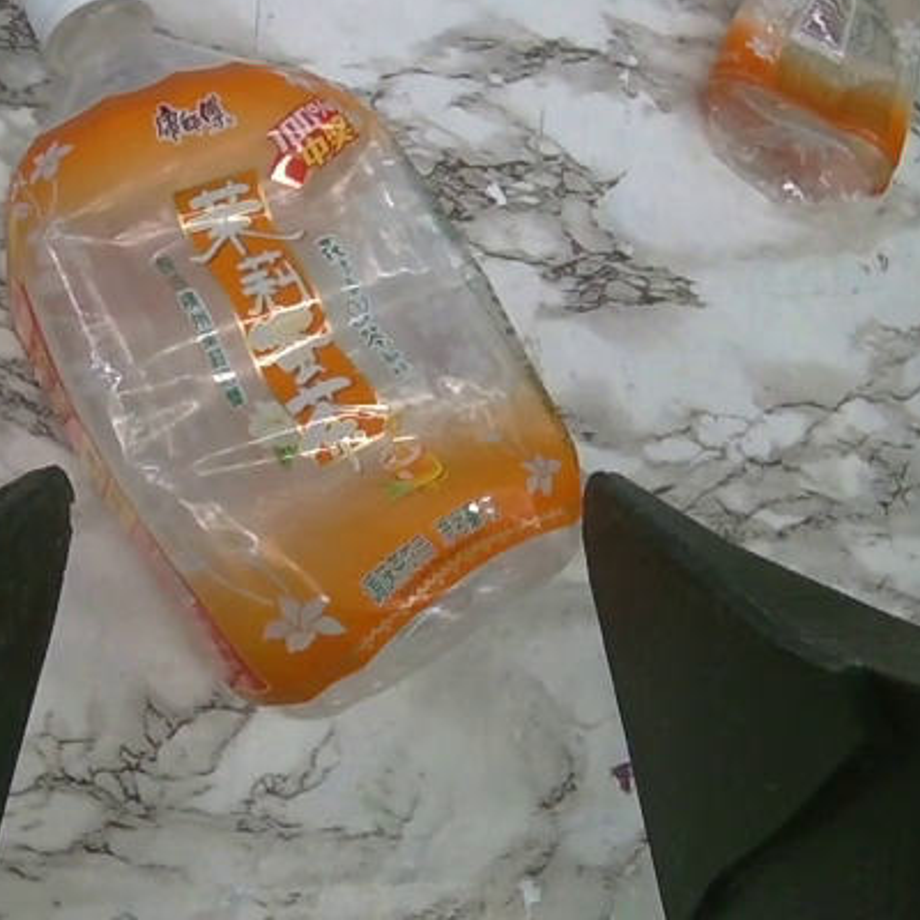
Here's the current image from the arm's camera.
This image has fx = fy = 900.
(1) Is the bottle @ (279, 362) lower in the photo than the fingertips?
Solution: No
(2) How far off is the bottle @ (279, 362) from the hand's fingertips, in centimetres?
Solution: Roughly 6.3 centimeters
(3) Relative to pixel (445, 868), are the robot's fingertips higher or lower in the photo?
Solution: Higher
